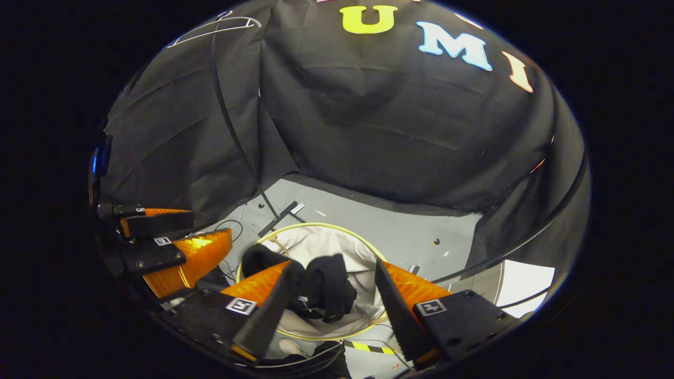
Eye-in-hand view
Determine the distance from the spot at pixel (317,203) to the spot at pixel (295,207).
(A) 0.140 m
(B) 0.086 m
A
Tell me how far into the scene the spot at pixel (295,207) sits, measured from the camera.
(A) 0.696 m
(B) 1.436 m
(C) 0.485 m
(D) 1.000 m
D
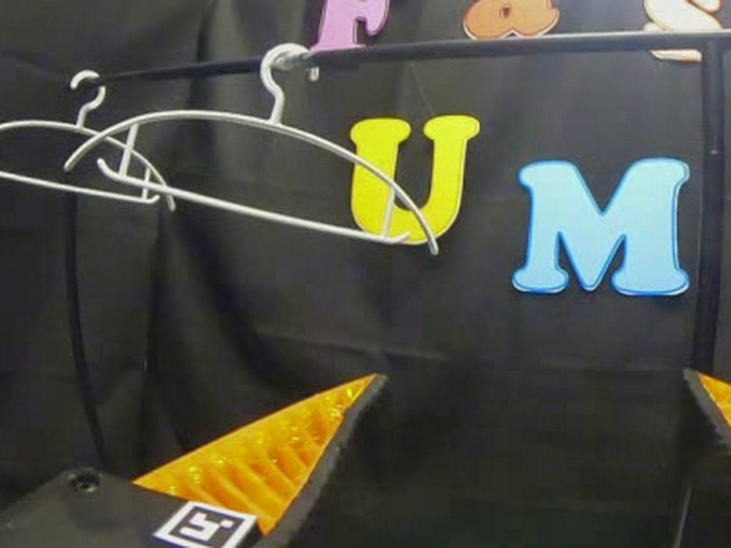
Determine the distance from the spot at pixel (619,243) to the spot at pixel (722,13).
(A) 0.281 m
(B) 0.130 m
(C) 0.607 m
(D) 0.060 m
C
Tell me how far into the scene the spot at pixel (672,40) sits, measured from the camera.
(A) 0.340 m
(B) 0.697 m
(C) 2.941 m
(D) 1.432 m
A
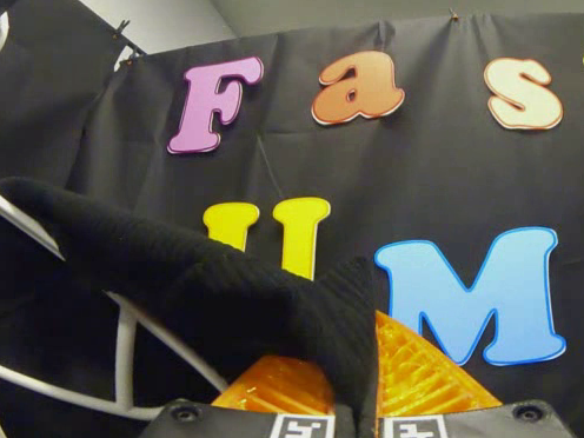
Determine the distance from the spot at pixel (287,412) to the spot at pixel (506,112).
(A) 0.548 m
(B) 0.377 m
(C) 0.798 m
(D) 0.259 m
C
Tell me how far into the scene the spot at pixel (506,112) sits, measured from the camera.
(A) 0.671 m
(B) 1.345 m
A
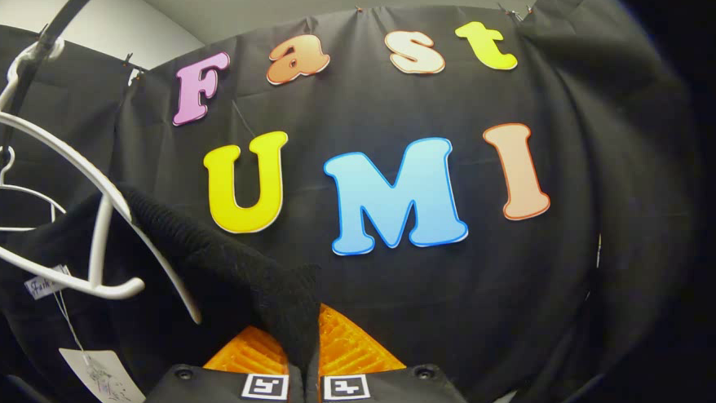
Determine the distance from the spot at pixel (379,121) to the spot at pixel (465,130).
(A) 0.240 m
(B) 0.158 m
A
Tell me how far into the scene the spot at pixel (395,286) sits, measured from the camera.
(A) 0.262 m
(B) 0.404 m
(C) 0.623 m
C
